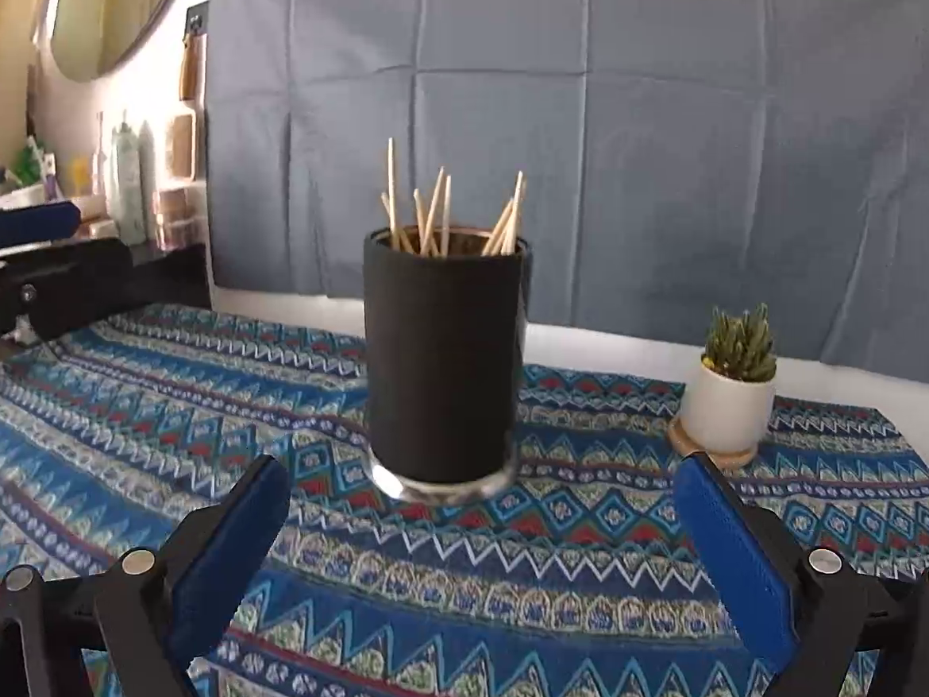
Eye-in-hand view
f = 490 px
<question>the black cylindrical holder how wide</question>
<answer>Looks like 10cm.</answer>
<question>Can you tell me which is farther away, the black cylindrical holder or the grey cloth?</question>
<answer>The grey cloth, I'd say.</answer>
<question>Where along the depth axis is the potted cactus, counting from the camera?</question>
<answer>The camera is 33cm from the potted cactus.</answer>
